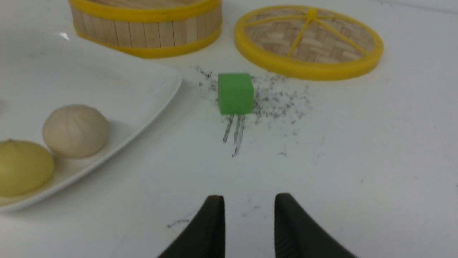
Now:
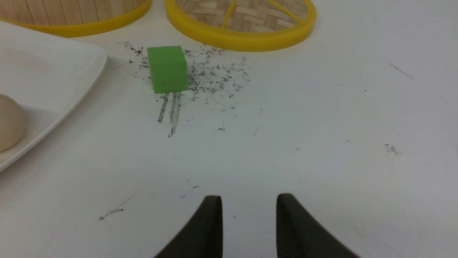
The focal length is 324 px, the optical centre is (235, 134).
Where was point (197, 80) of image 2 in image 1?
[260, 104]
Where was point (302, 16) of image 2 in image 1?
[368, 49]
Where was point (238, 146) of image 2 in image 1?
[299, 172]
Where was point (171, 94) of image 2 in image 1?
[235, 116]
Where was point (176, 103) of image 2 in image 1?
[240, 125]
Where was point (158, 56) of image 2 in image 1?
[229, 81]
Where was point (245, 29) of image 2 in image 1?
[310, 59]
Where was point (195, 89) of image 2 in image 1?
[258, 113]
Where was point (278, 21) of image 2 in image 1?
[344, 53]
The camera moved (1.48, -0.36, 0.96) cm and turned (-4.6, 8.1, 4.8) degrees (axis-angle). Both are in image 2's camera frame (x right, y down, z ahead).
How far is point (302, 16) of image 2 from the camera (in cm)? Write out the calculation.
Match in image 1: (368, 49)
Lens distortion: small
Without the rotation = (368, 49) rotated by (4.6, -8.1, -4.8) degrees = (311, 16)
Shift in x = 311 - 302 = 9 px, too small to triangulate
Estimated depth: about 45.5 cm
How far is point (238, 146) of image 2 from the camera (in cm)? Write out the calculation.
Match in image 1: (299, 172)
Lens distortion: small
Without the rotation = (299, 172) rotated by (4.6, -8.1, -4.8) degrees = (254, 142)
Shift in x = 254 - 238 = 16 px
Pixels from centre = 254 - 235 = 19 px
Depth = (focal length * move right - pixels from centre * move ahead) / shift = (324 * 1.48 - 19 * 0.96) / 16 = (479.52 - 18.24) / 16 = 461.28 / 16 = 28.8 cm
